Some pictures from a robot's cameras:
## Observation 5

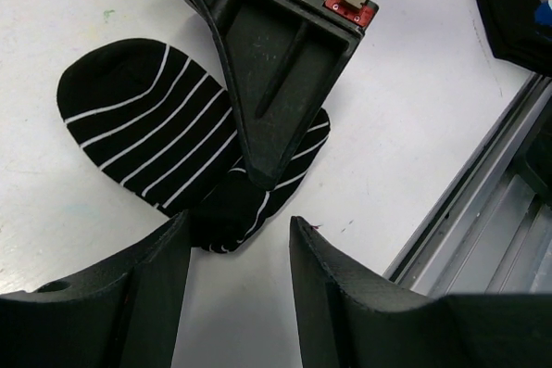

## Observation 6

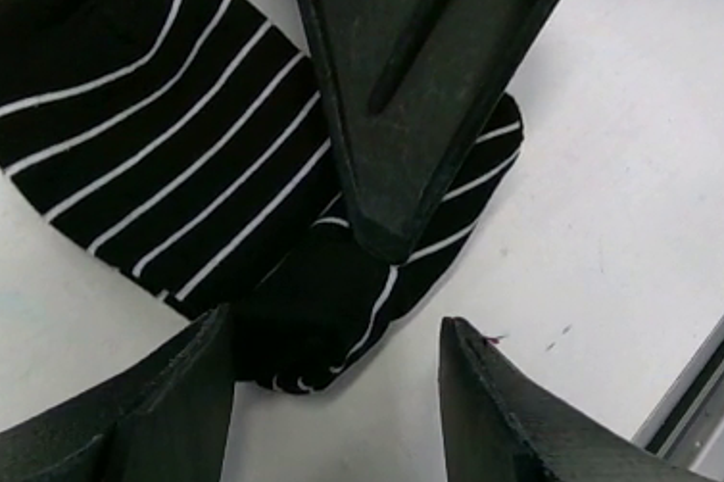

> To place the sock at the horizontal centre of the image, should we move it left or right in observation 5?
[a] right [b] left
[a] right
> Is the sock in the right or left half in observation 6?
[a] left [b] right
[a] left
